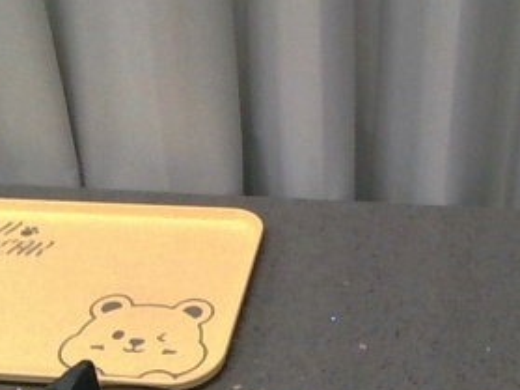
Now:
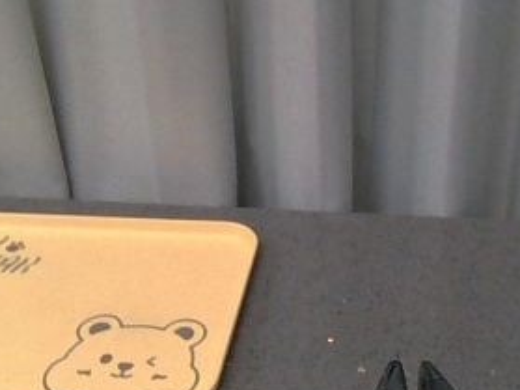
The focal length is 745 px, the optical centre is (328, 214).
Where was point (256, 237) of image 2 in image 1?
[261, 224]
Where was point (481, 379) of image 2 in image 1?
[477, 355]
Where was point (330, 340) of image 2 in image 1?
[333, 319]
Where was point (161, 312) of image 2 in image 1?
[170, 292]
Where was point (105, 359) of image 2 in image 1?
[117, 335]
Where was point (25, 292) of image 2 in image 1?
[39, 273]
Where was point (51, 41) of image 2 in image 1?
[65, 34]
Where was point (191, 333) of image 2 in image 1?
[199, 311]
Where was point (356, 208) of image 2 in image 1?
[359, 196]
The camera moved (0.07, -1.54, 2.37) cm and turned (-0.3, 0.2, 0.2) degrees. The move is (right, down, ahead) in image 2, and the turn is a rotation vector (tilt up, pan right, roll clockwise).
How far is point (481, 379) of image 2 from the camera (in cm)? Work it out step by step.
In image 1: (477, 355)
Lens distortion: small
Without the rotation = (477, 355) rotated by (0.3, -0.2, -0.2) degrees = (475, 350)
Parallax in y = 350 − 379 = -29 px
Pixels from centre = 350 − 214 = 136 px
Depth = (focal length × move down − pixels from centre × move ahead) ÷ parallax = (745 × (-1.54) − 136 × 2.37) ÷ (-29) = (-1147.3 − 322.32) ÷ (-29) = -1469.62 ÷ (-29) = 50.7 cm
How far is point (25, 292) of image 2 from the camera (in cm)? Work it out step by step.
In image 1: (39, 273)
Lens distortion: small
Without the rotation = (39, 273) rotated by (0.3, -0.2, -0.2) degrees = (36, 270)
Parallax in y = 270 − 292 = -22 px
Pixels from centre = 270 − 214 = 56 px
Depth = (focal length × move down − pixels from centre × move ahead) ÷ parallax = (745 × (-1.54) − 56 × 2.37) ÷ (-22) = (-1147.3 − 132.72) ÷ (-22) = -1280.02 ÷ (-22) = 58.2 cm
